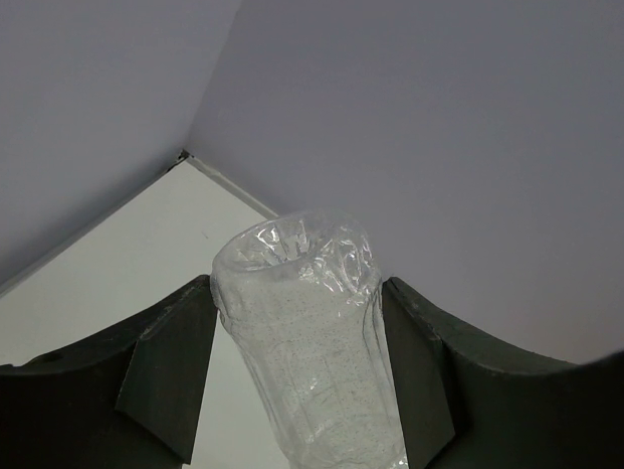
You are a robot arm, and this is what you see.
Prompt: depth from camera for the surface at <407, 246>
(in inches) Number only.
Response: 30.8

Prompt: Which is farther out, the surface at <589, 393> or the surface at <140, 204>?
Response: surface at <140, 204>

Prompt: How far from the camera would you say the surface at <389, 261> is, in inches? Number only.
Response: 32.1

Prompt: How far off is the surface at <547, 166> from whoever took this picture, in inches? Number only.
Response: 24.4

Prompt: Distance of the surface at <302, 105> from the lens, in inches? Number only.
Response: 27.1

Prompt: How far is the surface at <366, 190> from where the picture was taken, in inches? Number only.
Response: 29.3

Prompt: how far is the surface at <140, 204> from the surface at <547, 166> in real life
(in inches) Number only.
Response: 26.0

